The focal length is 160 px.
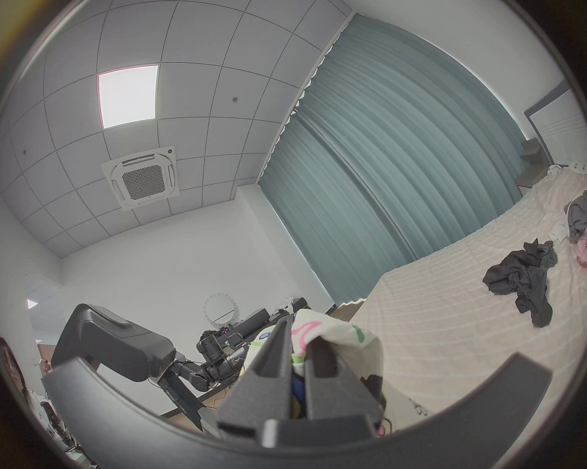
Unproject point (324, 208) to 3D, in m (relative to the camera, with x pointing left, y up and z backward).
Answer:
(-0.451, 0.374, -2.206)

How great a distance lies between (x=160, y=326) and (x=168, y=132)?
2554 millimetres

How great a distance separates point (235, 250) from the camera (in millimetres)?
2709

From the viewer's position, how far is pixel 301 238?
2.79m

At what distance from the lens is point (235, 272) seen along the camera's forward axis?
2.53 m

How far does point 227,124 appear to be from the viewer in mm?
1705

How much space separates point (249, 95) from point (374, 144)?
1577mm

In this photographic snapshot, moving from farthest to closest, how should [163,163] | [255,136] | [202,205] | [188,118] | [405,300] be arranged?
1. [202,205]
2. [255,136]
3. [163,163]
4. [188,118]
5. [405,300]

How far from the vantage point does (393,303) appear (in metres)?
0.93

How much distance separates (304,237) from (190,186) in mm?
2095

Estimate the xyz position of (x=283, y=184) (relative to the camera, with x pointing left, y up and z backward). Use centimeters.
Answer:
(16.1, 86.3, -268.3)

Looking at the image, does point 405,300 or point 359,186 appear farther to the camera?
point 359,186

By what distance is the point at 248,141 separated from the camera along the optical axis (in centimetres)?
215.0

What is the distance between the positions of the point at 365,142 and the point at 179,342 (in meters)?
3.51

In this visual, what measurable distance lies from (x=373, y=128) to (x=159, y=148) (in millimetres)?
2438

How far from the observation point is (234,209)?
3.10 metres

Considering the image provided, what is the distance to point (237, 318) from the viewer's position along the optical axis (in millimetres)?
2193

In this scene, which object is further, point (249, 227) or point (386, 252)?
point (249, 227)

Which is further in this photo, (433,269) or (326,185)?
(326,185)

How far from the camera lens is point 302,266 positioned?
2.78 metres

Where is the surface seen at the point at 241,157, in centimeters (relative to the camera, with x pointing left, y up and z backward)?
(84.0, 127.0, -237.1)

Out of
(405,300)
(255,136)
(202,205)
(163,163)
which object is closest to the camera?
(405,300)

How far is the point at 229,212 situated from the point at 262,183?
892mm
